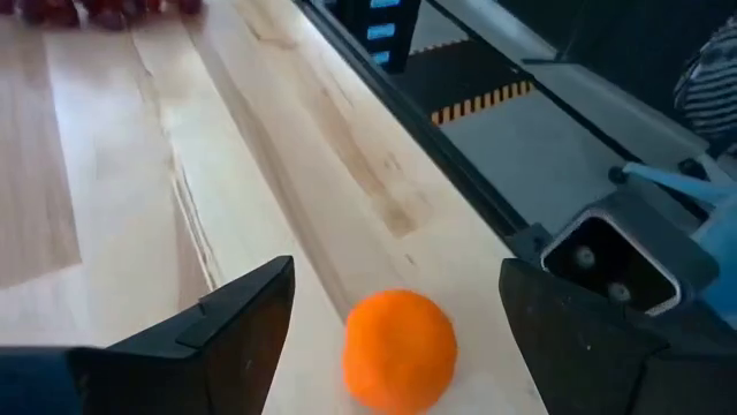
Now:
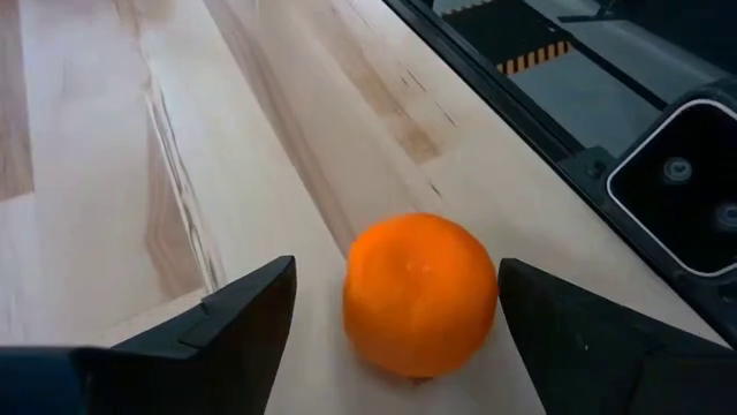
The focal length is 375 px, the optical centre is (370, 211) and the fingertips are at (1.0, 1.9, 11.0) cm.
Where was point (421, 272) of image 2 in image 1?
[403, 343]
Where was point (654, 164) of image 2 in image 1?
[570, 251]
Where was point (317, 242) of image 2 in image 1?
[319, 307]
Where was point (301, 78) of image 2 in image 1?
[300, 159]
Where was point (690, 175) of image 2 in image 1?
[594, 262]
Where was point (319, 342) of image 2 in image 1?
[324, 385]
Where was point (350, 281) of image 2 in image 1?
[349, 347]
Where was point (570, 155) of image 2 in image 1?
[517, 230]
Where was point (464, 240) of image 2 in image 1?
[435, 316]
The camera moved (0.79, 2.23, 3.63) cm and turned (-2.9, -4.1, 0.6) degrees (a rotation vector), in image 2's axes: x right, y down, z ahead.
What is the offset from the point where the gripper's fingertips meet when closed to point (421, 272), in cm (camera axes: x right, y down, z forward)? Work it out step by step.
In image 1: (403, 343)
Lens distortion: small
Corrected for the turn = (403, 343) rotated by (2.9, 4.1, -0.6) degrees = (431, 323)
Shift in y = 323 − 272 = 51 px
Pixels from centre = 323 − 211 = 112 px
Depth = (focal length × move down − pixels from centre × move ahead) / shift = (375 × 2.23 − 112 × 3.63) / 51 = (836.25 − 406.56) / 51 = 429.69 / 51 = 8.4 cm
Right of the camera = (x − centre x) × depth / focal length = (421 − 370) × 8.4 / 375 = 1.1 cm
Down from the camera = (y − centre y) × depth / focal length = (272 − 211) × 8.4 / 375 = 1.4 cm
From the fingertips = (right, down, depth) − fingertips = (1.1, 1.4, 8.4) − (1.0, 1.9, 11.0) = (0.1, -0.5, -2.6) cm
Between the fingers? maybe
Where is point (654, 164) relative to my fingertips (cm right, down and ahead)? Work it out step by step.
In image 1: (570, 251)
Lens distortion: small
Corrected for the turn = (570, 251) rotated by (2.9, 4.1, -0.6) degrees = (605, 231)
Shift in y = 231 − 164 = 67 px
Pixels from centre = 231 − 211 = 20 px
Depth = (focal length × move down − pixels from centre × move ahead) / shift = (375 × 2.23 − 20 × 3.63) / 67 = (836.25 − 72.6) / 67 = 763.65 / 67 = 11.4 cm
Right of the camera ≈ 8.8 cm
Down from the camera ≈ -1.4 cm
From the fingertips = (right, down, depth) − fingertips = (8.8, -1.4, 11.4) − (1.0, 1.9, 11.0) = (7.8, -3.3, 0.4) cm
Between the fingers? no
